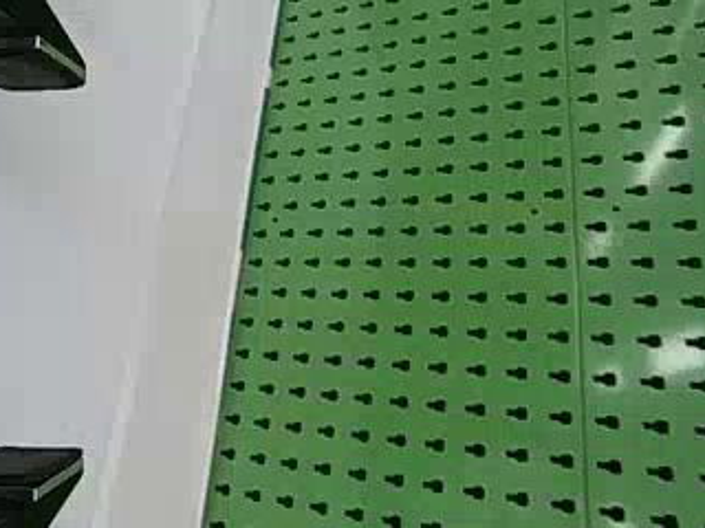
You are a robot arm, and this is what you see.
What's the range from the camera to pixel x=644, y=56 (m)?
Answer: 0.729
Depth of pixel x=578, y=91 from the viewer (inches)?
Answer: 29.1
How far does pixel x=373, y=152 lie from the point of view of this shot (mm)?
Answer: 801
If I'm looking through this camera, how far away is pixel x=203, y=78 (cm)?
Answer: 68.4
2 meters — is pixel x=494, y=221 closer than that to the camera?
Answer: yes
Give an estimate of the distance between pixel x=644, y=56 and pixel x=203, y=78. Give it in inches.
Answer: 25.5
